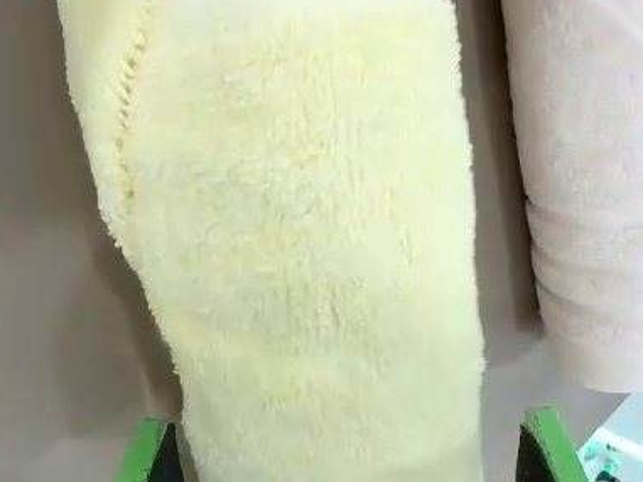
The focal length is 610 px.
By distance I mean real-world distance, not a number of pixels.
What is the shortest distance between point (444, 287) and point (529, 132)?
13.1 cm

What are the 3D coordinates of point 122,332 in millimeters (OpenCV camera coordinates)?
(-52, 24, 153)

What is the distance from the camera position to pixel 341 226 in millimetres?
102

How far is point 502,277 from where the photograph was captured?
9.97 inches

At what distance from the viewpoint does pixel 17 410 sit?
5.39 inches

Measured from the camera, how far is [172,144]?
0.098 m

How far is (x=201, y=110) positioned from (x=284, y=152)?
0.049 ft

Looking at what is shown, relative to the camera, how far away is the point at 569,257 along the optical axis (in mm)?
226

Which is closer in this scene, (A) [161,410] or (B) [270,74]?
(B) [270,74]

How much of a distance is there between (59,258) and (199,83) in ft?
0.230

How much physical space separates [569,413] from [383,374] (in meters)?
0.254

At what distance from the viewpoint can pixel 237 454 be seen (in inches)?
4.58

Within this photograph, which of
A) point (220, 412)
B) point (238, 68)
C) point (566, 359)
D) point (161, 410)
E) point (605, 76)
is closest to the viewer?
point (238, 68)

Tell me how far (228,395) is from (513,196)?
17.6 centimetres

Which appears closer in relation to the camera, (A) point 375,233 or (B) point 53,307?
(A) point 375,233

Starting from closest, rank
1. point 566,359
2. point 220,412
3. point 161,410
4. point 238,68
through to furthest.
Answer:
point 238,68 → point 220,412 → point 161,410 → point 566,359

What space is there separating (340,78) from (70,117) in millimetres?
75

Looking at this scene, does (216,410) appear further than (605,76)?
No

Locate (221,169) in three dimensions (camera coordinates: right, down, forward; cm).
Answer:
(-1.6, -1.2, 9.8)

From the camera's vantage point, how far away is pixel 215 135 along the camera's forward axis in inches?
3.80

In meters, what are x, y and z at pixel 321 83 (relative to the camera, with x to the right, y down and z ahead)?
(0.000, -0.025, 0.095)

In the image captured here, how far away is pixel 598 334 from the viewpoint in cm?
22.9

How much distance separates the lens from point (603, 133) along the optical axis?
20.2cm
